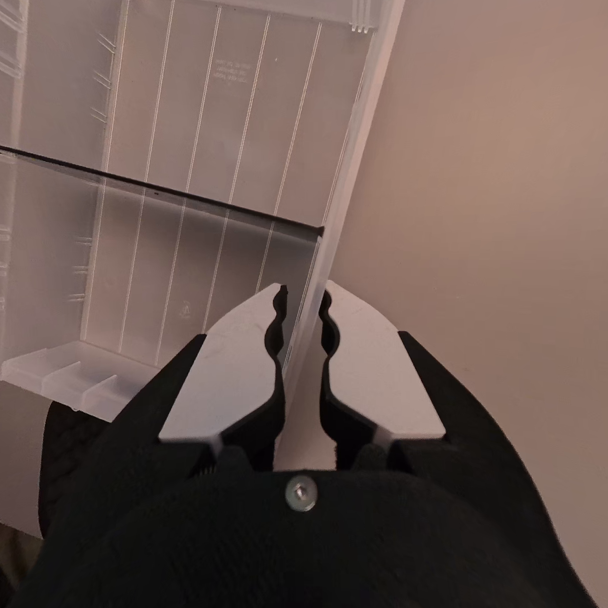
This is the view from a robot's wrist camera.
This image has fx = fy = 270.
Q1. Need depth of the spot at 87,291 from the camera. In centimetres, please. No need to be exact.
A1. 23

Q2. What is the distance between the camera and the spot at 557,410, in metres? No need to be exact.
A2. 0.18

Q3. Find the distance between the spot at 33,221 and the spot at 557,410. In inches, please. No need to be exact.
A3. 14

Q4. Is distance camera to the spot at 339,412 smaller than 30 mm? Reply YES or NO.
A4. NO

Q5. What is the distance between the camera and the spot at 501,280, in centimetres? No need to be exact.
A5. 17

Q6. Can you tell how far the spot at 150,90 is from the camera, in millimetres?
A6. 195

